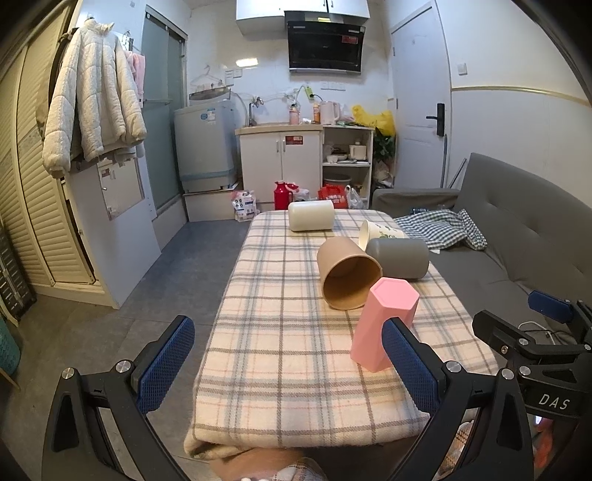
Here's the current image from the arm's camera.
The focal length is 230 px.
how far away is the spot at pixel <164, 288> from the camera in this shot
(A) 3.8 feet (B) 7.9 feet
(A) 3.8 feet
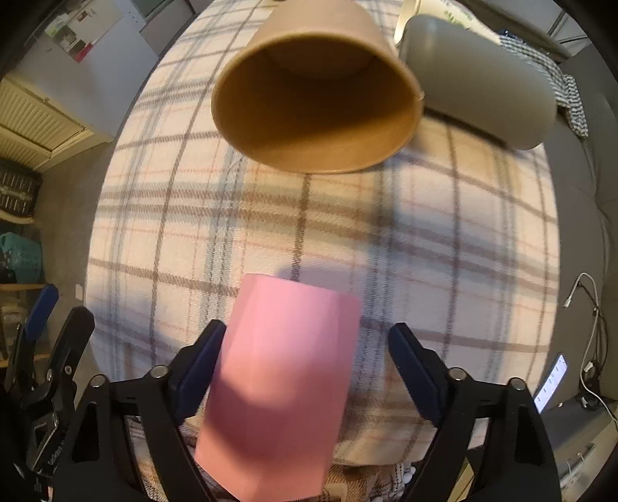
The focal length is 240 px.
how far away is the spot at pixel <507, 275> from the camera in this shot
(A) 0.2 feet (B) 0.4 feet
(B) 0.4 feet
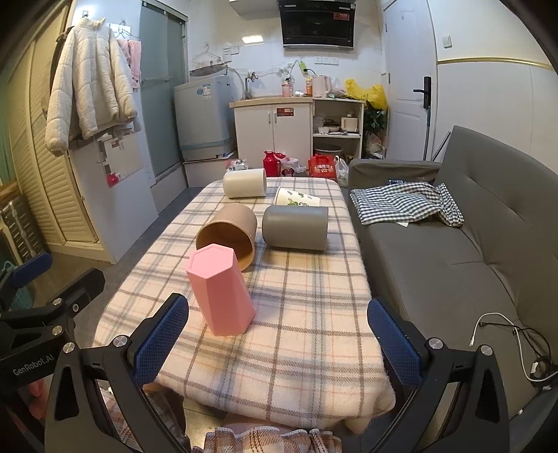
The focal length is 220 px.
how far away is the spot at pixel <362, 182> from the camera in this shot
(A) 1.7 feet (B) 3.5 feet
(B) 3.5 feet
